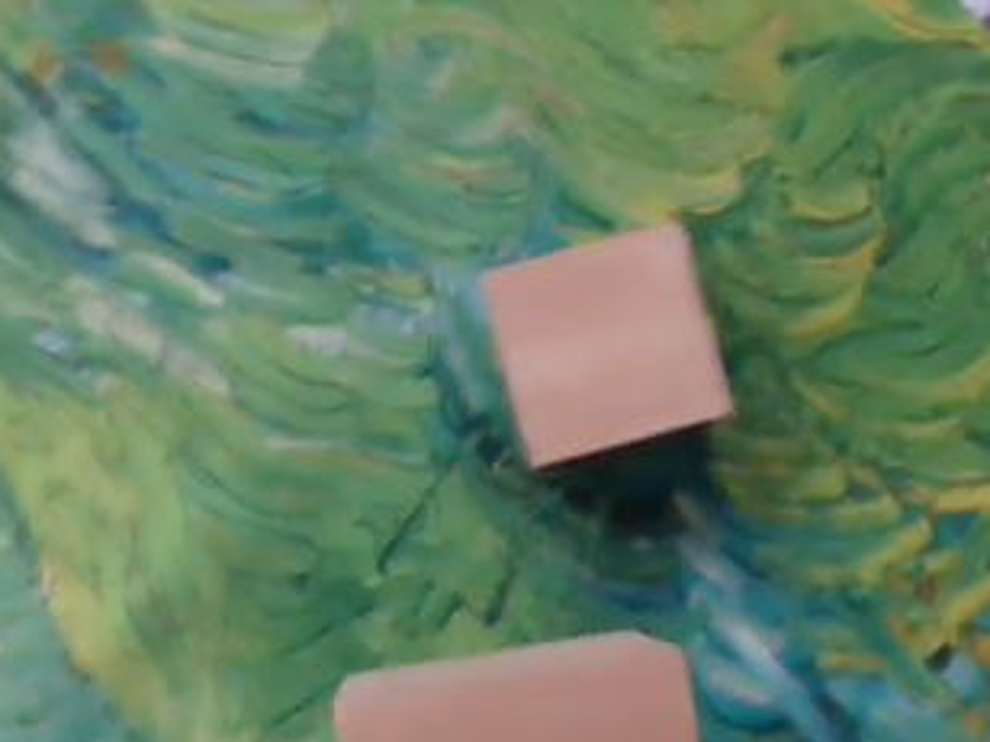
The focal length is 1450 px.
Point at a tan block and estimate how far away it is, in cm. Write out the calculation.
Location: (599, 319)
Endpoints: (504, 372), (709, 316)
Size in pixels = √((709 - 504)² + (372 - 316)²) = 213 px
Physical size ≈ 6.1 cm
Depth = focal length × physical size / size in pixels = 1450 × 6.1 / 213 = 41.5 cm
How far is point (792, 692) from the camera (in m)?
0.472
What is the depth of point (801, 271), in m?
0.471
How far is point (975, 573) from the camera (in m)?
0.472
